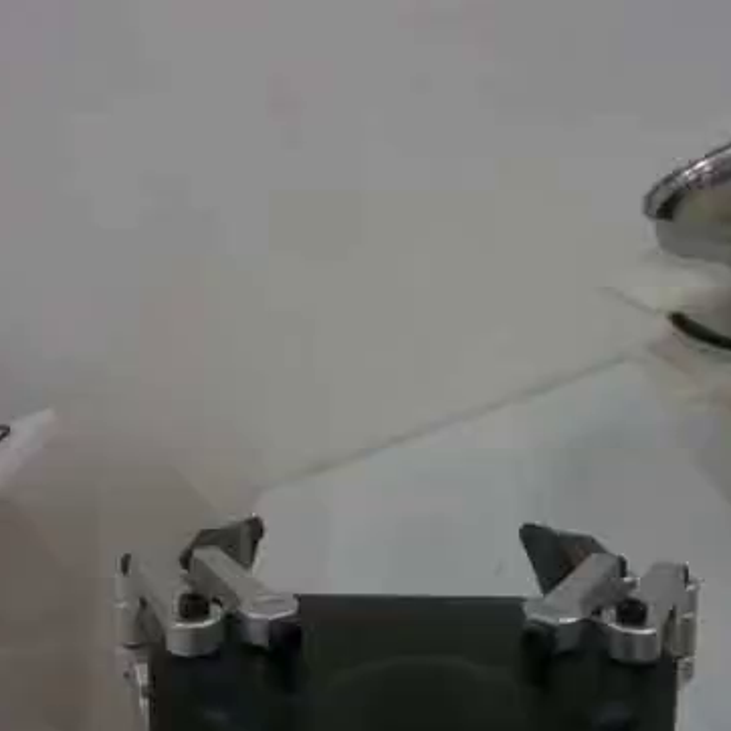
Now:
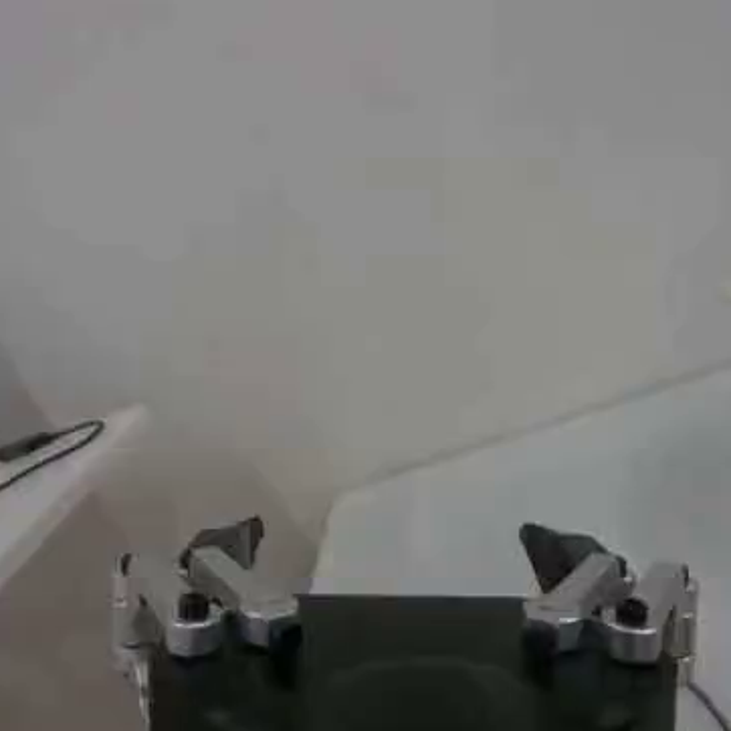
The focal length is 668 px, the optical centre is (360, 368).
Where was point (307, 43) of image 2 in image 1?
[216, 38]
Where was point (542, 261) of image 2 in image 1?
[454, 256]
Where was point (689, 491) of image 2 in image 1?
[592, 477]
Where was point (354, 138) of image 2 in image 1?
[266, 134]
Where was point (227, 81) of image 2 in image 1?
[134, 75]
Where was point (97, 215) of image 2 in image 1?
[2, 211]
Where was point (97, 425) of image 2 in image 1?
[3, 430]
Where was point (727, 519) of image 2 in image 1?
[625, 502]
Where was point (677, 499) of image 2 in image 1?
[580, 485]
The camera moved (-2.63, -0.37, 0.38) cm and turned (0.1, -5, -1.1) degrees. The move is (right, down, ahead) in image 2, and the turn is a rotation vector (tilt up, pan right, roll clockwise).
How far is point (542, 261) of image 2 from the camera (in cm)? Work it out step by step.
In image 1: (454, 256)
Lens distortion: small
With the camera's turn undone = (454, 256) rotated by (-0.1, 5, 1.1) degrees = (516, 258)
Parallax in x = 516 - 542 = -26 px
Pixels from centre = 516 - 360 = 156 px
Depth = (focal length · move right - pixels from centre · move ahead) / parallax = (668 · (-2.63) - 156 · 0.38) / (-26) = (-1756.84 - 59.28) / (-26) = -1816.12 / (-26) = 69.9 cm
